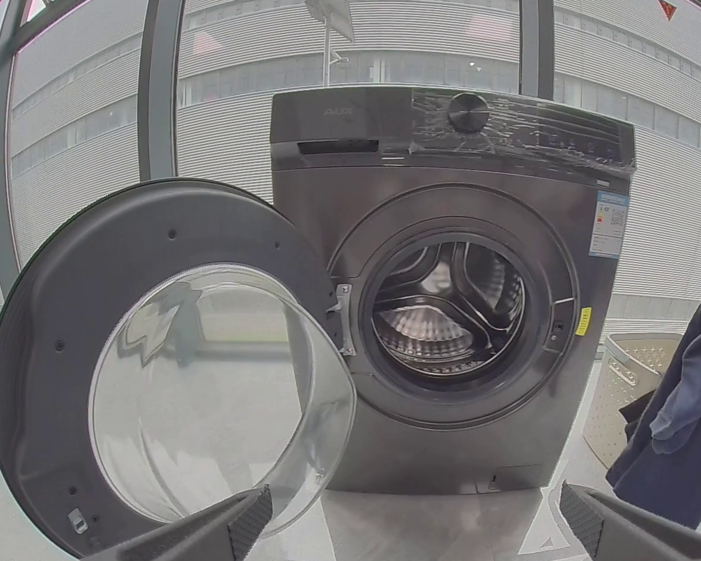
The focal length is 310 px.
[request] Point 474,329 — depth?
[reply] 0.768 m.
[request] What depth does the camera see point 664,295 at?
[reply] 1.105 m.
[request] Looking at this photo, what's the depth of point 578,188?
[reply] 0.401 m.
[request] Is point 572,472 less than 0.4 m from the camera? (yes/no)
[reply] No.
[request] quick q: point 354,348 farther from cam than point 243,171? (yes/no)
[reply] No.
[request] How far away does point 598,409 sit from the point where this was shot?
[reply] 0.651 m.
